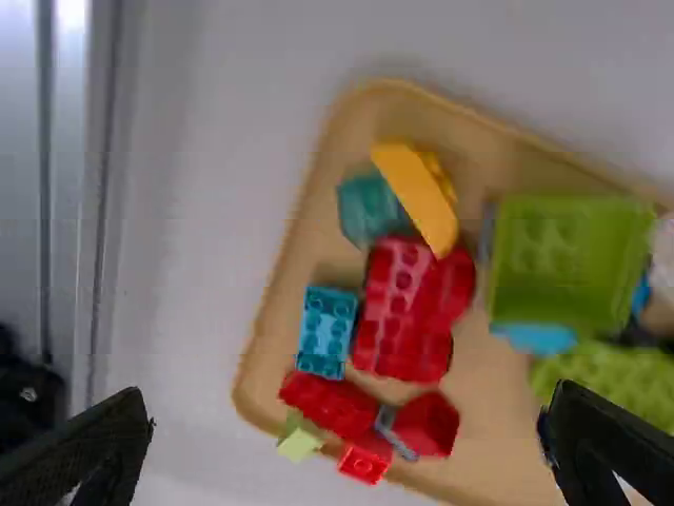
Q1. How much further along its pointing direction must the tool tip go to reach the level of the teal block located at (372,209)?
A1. About 14.0 centimetres.

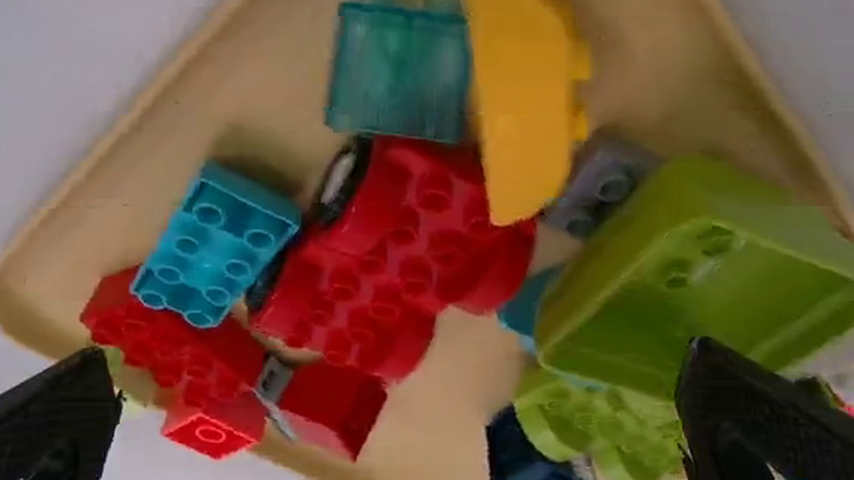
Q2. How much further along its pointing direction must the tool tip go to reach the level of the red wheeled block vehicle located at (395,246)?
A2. About 7.0 centimetres.

